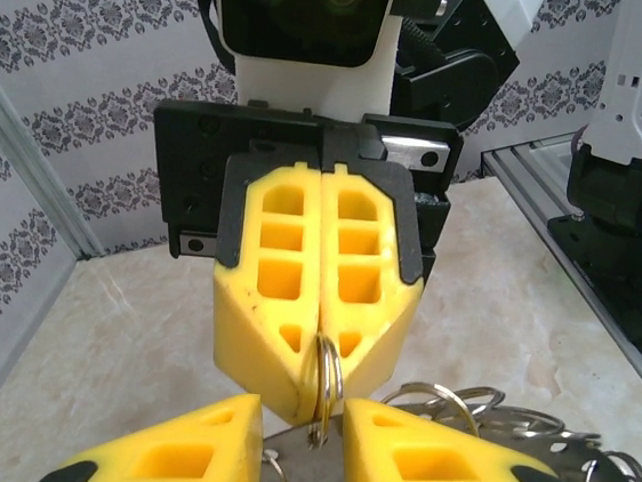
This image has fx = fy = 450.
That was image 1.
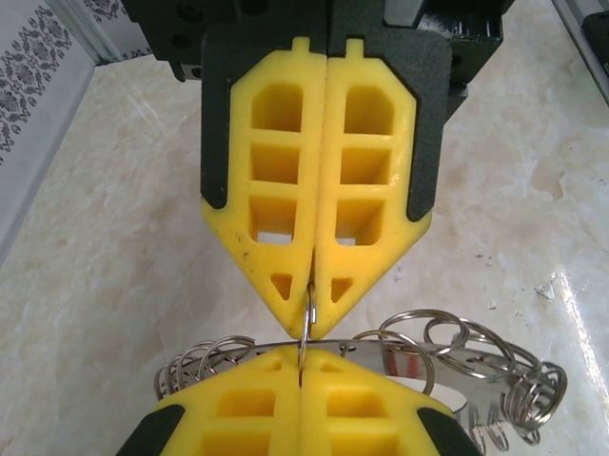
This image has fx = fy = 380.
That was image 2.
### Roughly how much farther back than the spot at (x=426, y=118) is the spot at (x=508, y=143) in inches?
11.5

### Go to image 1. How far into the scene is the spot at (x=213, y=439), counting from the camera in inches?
2.8

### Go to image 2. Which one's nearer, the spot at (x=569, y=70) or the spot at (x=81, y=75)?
spot at (x=569, y=70)

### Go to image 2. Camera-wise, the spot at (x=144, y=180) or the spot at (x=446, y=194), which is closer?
spot at (x=446, y=194)

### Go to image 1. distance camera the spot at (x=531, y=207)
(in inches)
24.0

